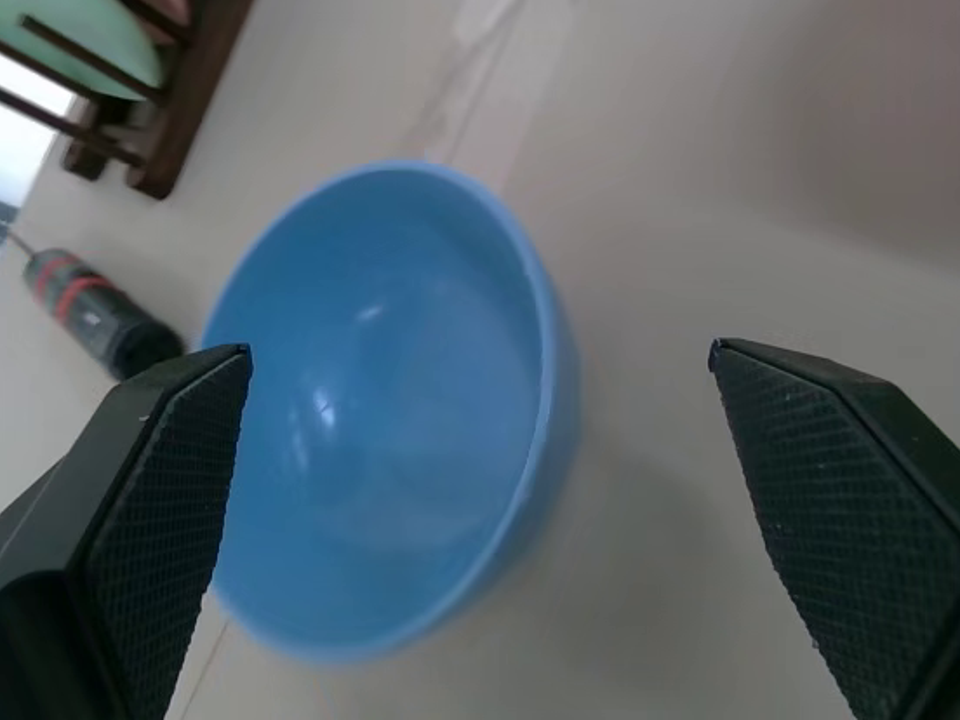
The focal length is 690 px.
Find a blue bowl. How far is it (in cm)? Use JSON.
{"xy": [411, 420], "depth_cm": 22.1}
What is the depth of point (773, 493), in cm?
8.8
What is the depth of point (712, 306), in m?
0.179
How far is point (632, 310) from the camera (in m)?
0.192
